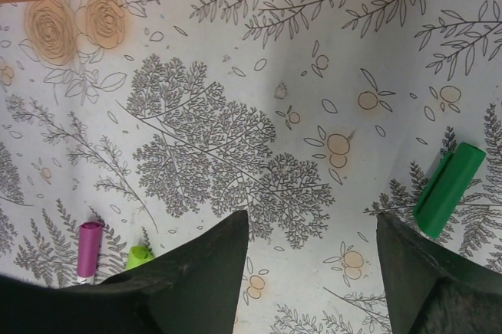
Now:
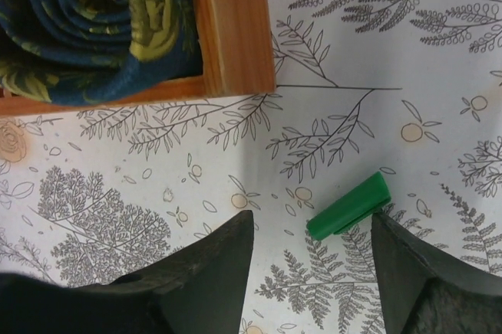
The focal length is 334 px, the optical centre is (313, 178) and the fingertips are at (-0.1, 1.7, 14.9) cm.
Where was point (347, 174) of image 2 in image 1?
out of view
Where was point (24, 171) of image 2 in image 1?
[119, 59]
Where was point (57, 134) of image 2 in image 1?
[163, 16]
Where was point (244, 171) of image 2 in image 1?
[381, 64]
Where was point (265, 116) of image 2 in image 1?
out of view
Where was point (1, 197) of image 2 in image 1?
[89, 89]
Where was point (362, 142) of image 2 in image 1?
out of view
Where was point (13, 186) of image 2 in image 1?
[103, 77]
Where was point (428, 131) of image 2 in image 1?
out of view
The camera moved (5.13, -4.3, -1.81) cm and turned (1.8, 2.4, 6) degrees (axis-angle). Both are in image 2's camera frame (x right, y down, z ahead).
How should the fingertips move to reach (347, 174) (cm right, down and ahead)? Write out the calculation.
Same point in image 1: out of view, so can't triangulate
Depth ~ 15.0 cm
Right of the camera = (x - centre x) * depth / focal length = (347 - 313) * 15.0 / 334 = 1.5 cm
Down from the camera = (y - centre y) * depth / focal length = (174 - 178) * 15.0 / 334 = -0.2 cm
Offset = (right, down, depth) - fingertips = (1.5, -0.2, 15.0) - (-0.1, 1.7, 14.9) = (1.6, -1.9, 0.1) cm
If I closed now, would that point be between the fingertips? no
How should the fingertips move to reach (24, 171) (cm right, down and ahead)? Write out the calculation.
Same point in image 1: (119, 59)
Lens distortion: small
Corrected for the turn = (119, 59) rotated by (-1.8, -2.4, -6) degrees = (91, 90)
Parallax in y = 90 - 171 = -81 px
Pixels from centre = 90 - 178 = -88 px
Depth = (focal length * move down - pixels from centre * move ahead) / parallax = (334 * (-4.3) - (-88) * (-1.81)) / (-81) = (-1436.2 - 159.28) / (-81) = -1595.48 / (-81) = 19.7 cm
Right of the camera ~ -17.3 cm
Down from the camera ~ -0.5 cm
Offset = (right, down, depth) - fingertips = (-17.3, -0.5, 19.7) - (-0.1, 1.7, 14.9) = (-17.2, -2.2, 4.8) cm
If I closed now, would that point be between the fingertips? no
